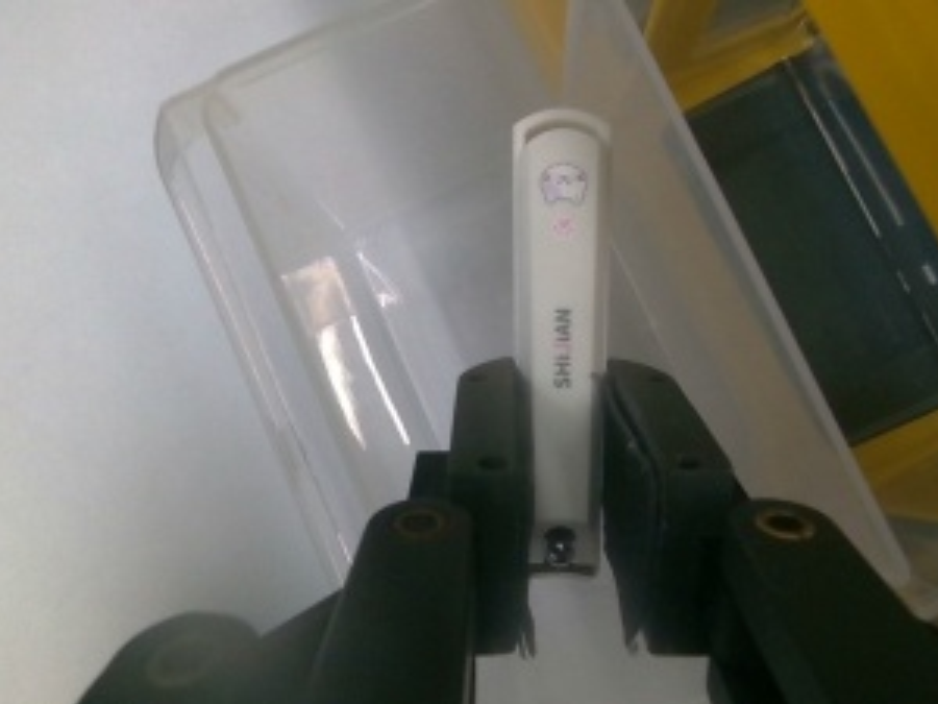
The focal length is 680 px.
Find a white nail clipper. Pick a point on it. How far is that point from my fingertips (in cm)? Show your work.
Where the fingertips would meet: at (553, 414), depth ≈ 11.2 cm
White nail clipper: at (561, 136), depth ≈ 8.7 cm
Forward = object depth - fingertip depth = 8.7 - 11.2 = -2.5 cm
Right of the fingertips ≈ -0.1 cm
Down from the fingertips ≈ -3.7 cm
Total distance = √(forward² + right² + down²) = √((-2.5)² + (-0.1)² + (-3.7)²) = 4.5 cm
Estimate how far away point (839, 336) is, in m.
0.191
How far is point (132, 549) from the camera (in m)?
0.201
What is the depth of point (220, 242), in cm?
20.8
